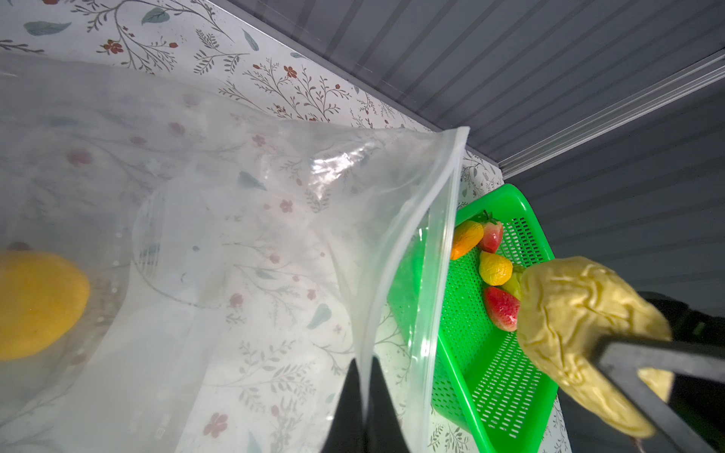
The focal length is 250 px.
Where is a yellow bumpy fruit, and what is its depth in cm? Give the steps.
Position in the image: (580, 304)
Opposite edges: (560, 385), (639, 295)
Apparent span = √((639 - 560)² + (385 - 295)²) = 120 px
True span ≈ 5.5 cm
Depth = focal length · true span / apparent span = 250 · 5.5 / 120 = 11.5 cm
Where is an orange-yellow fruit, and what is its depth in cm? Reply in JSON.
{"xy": [494, 268], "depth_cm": 45.4}
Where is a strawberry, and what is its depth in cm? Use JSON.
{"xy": [502, 304], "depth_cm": 44.3}
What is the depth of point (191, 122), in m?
0.26
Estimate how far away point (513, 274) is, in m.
0.48
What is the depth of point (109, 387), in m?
0.18
